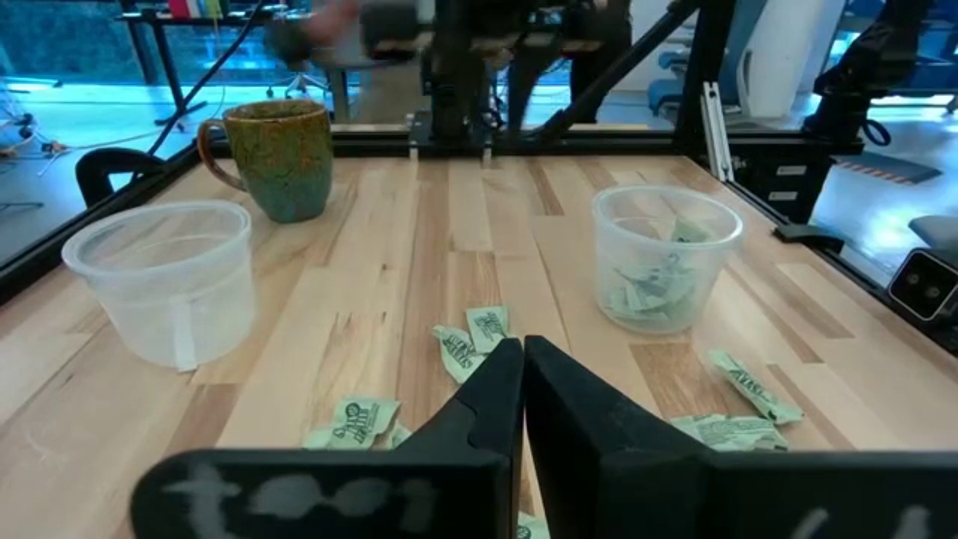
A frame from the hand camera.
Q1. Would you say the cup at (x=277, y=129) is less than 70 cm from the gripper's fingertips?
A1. yes

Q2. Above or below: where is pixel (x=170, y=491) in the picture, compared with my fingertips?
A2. Pixel (x=170, y=491) appears below the fingertips in the picture.

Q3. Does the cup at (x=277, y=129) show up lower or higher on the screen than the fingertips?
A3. The cup at (x=277, y=129) is higher in the image.

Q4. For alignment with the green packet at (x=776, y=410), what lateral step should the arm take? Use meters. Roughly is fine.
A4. That's 0.18 m right.

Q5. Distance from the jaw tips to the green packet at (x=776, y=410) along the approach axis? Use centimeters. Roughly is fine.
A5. That'd be 16 cm.

